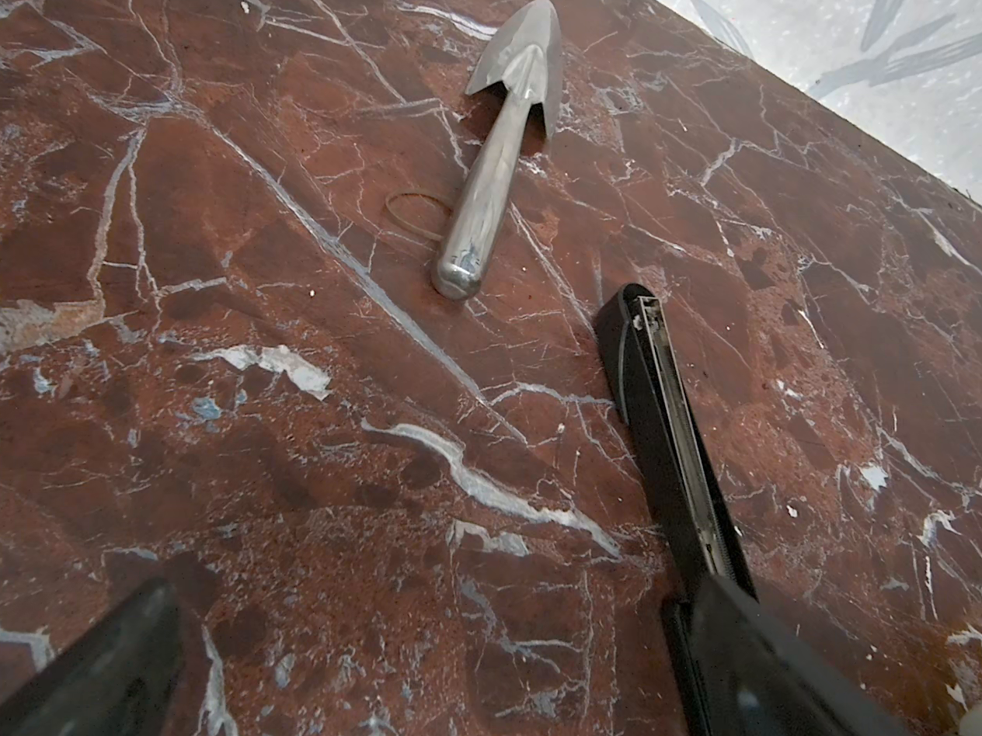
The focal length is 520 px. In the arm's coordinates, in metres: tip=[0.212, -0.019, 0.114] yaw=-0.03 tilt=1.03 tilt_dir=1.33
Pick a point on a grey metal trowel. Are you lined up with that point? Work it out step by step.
Grey metal trowel: at (523, 55)
Spot straight below the gripper: (324, 624)
Gap right in the picture ≈ 0.092 m
Gap up in the picture ≈ 0.298 m
Picture right, in the arm's axes = (cos(yaw), sin(yaw)) = (cos(-0.03), sin(-0.03)) = (1.000, -0.030)
Picture up, in the arm's axes = (-sin(yaw), cos(yaw)) = (0.030, 1.000)
Move = gap right × picture right + gap up × picture up = 0.092 × (1.000, -0.030) + 0.298 × (0.030, 1.000) = (0.101, 0.295) m
Goal = tip + move = (0.212, -0.019) + (0.101, 0.295) = (0.313, 0.276) m
Length of the move = √(0.101² + 0.295²) = 0.312 m
Lined up (within 0.02 m)? 0.312 ≥ 0.02, so no
